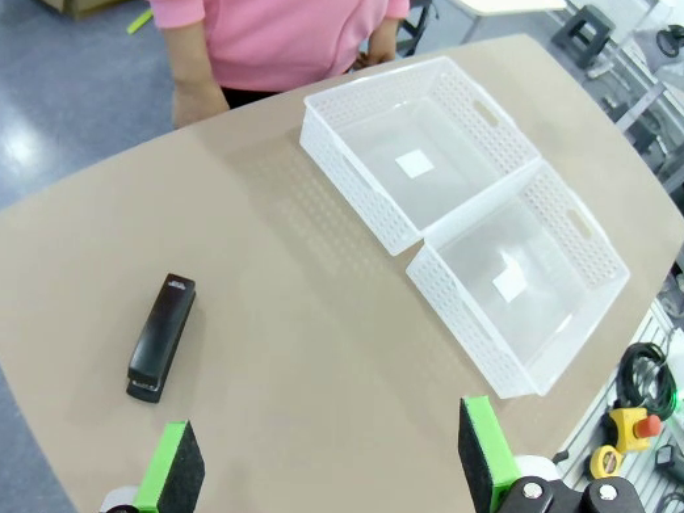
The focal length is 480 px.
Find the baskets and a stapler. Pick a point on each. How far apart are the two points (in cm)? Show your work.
Baskets: pixel (466, 345), depth ≈ 52.0 cm
Stapler: pixel (160, 336), depth ≈ 40.2 cm
Difference across the image ≈ 31.6 cm
Depth difference = 52.0 - 40.2 = 11.8 cm
Total distance = sqrt(difference across the image^2 + depth difference^2) = sqrt(31.6^2 + 11.8^2) = 33.7 cm
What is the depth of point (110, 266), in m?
0.470
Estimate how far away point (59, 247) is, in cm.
46.5
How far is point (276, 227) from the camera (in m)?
0.536
